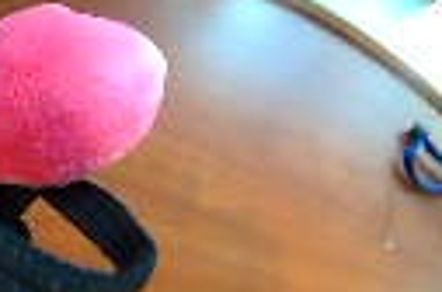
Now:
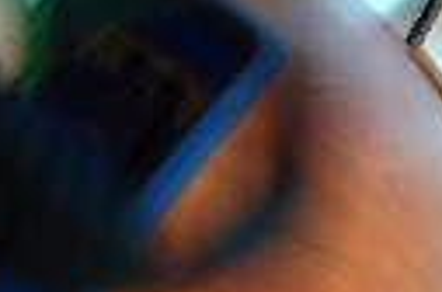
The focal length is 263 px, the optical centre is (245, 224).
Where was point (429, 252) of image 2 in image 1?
[243, 174]
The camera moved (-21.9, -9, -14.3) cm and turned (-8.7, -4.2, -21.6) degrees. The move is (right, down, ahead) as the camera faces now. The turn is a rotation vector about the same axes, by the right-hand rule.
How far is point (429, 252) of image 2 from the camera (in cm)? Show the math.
In image 1: (243, 174)
Lens distortion: too large to triangulate
Estimated depth ≈ 30.5 cm
